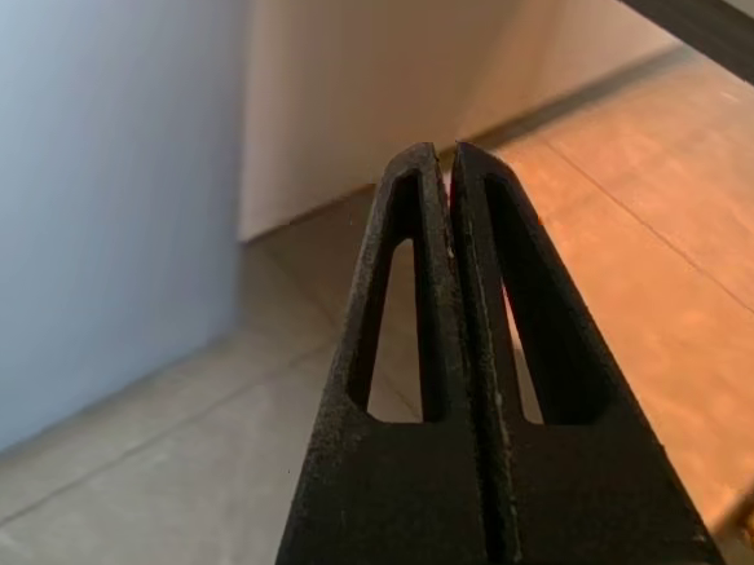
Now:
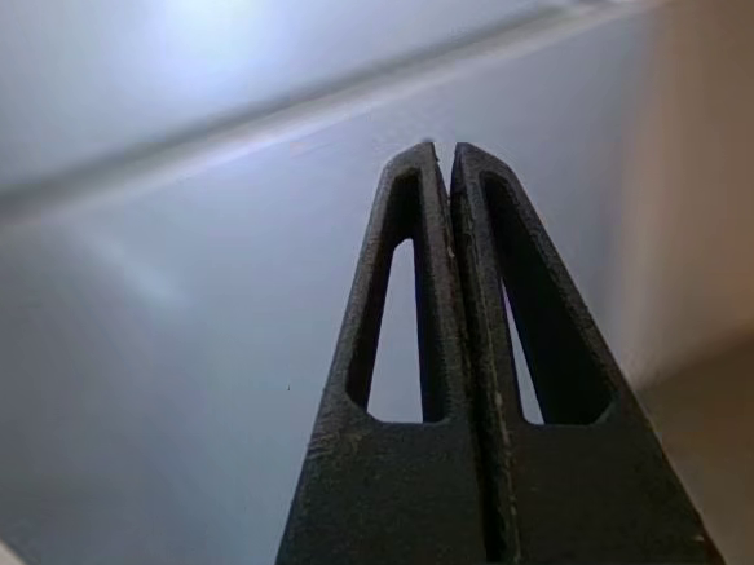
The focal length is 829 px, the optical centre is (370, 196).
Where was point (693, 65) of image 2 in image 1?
out of view
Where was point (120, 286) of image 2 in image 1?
out of view
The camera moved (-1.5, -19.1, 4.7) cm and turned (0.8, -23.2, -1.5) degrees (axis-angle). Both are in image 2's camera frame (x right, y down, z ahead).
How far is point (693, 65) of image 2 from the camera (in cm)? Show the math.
In image 1: out of view, so can't triangulate
Estimated depth ≈ 70.9 cm
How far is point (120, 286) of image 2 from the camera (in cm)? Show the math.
In image 1: out of view, so can't triangulate
Estimated depth ≈ 58.2 cm
